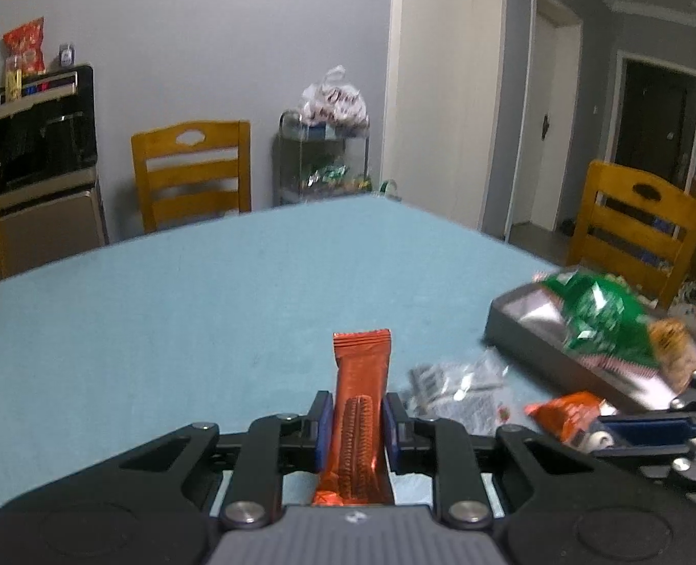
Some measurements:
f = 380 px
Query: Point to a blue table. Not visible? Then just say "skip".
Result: [169, 337]
